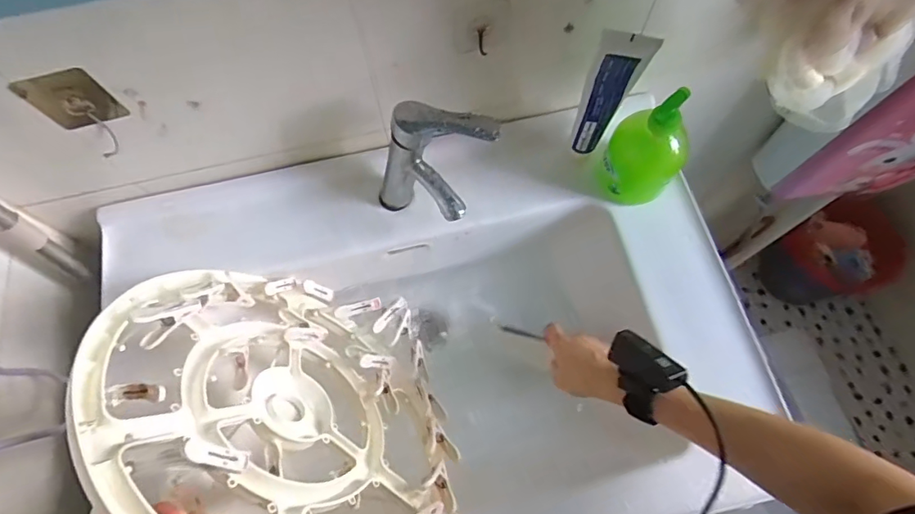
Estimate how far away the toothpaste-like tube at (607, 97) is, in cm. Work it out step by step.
Endpoints: (647, 35), (573, 150)
True size ~ 14.2 cm
Size in the image = sqrt((647 - 573)**2 + (150 - 35)**2) = 137 px
Focal length ~ 500 px
Distance = focal length * true size / size in the image = 500 * 14.2 / 137 = 51.8 cm
